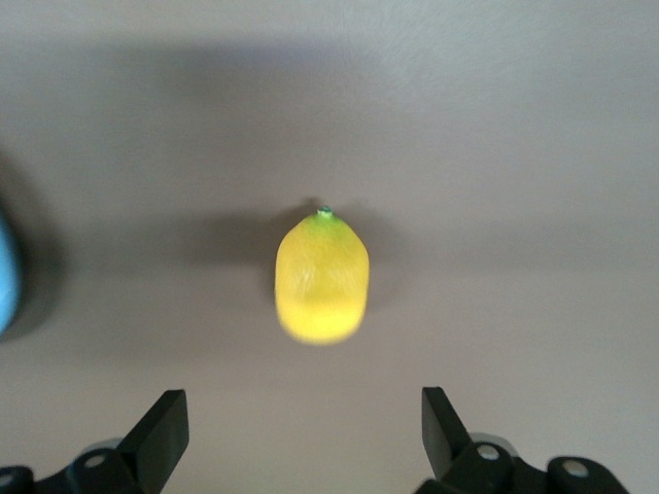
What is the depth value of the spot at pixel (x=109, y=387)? 14.1in.
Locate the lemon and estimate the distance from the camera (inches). (x=320, y=276), 9.2in
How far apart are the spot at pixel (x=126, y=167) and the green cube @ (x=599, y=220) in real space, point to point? Green cube not visible.
